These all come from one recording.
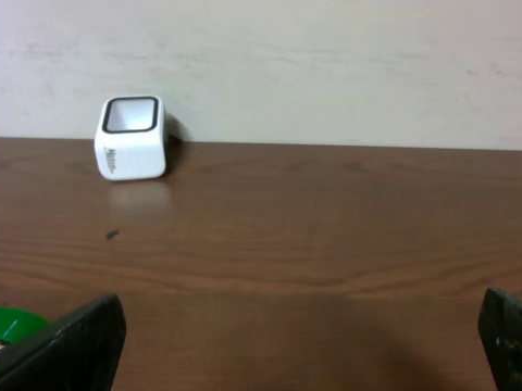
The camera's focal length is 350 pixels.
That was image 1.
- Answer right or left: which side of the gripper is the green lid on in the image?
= left
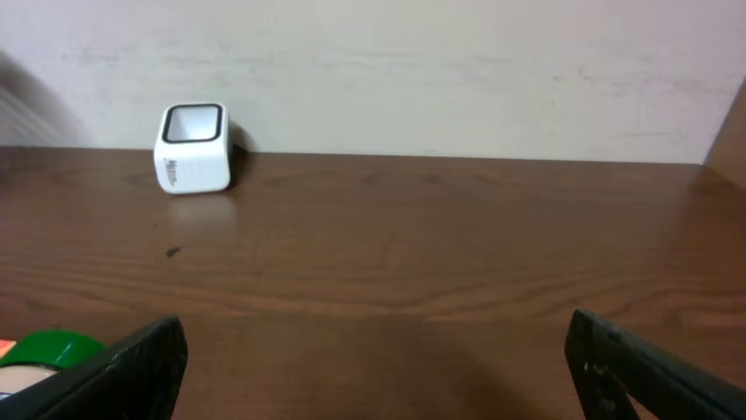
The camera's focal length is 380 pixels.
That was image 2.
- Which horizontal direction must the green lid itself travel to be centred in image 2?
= right
